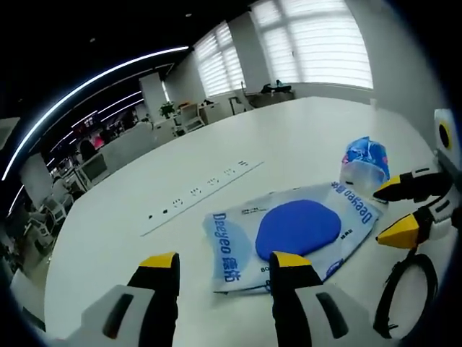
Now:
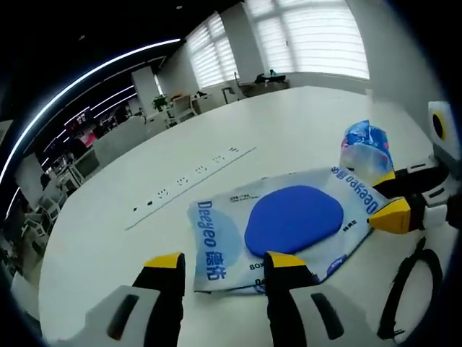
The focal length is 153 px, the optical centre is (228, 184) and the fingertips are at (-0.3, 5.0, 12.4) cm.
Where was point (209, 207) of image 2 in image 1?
[223, 218]
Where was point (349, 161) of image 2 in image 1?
[348, 176]
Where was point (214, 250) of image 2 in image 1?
[229, 256]
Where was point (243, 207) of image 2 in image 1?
[253, 219]
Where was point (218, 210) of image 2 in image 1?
[232, 221]
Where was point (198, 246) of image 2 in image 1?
[216, 252]
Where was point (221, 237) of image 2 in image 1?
[235, 245]
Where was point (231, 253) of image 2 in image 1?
[243, 258]
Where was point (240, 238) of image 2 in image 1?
[251, 246]
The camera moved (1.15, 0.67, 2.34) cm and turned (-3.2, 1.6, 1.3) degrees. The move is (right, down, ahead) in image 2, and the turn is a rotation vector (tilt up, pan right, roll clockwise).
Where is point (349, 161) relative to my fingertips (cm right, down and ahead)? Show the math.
Same point in image 1: (348, 176)
Lens distortion: too large to triangulate
Depth ~ 17.5 cm
Right of the camera ~ 18.2 cm
Down from the camera ~ -3.4 cm
From the fingertips = (right, down, depth) - fingertips = (18.2, -3.4, 17.5) - (-0.3, 5.0, 12.4) = (18.5, -8.4, 5.1) cm
Between the fingers? no
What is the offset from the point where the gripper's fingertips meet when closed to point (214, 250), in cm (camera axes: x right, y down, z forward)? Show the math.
Same point in image 1: (229, 256)
Lens distortion: too large to triangulate
Depth ~ 13.0 cm
Right of the camera ~ -1.2 cm
Down from the camera ~ 6.1 cm
From the fingertips = (right, down, depth) - fingertips = (-1.2, 6.1, 13.0) - (-0.3, 5.0, 12.4) = (-0.9, 1.1, 0.6) cm
Between the fingers? maybe
